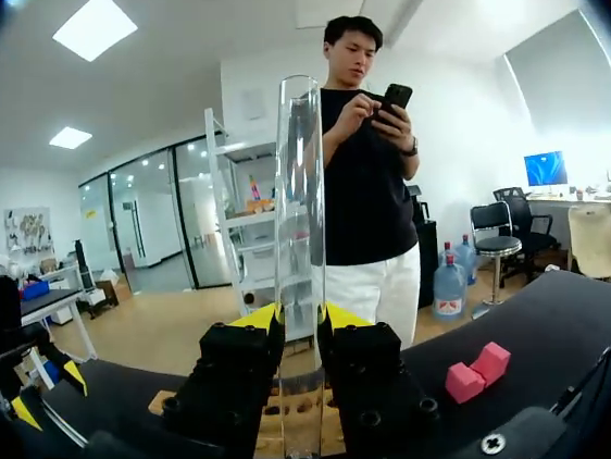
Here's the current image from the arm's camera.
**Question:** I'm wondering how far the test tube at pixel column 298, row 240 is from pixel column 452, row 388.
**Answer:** ~277 millimeters

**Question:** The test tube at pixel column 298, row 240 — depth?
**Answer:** ~98 millimeters

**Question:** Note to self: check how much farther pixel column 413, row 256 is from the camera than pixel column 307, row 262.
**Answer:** ~612 millimeters

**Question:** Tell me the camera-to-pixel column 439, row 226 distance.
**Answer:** ~1910 millimeters

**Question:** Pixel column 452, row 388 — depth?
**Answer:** ~185 millimeters

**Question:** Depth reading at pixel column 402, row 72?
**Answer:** ~1747 millimeters

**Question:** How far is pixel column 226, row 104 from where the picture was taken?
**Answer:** ~1760 millimeters

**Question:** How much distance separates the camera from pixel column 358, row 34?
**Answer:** ~518 millimeters

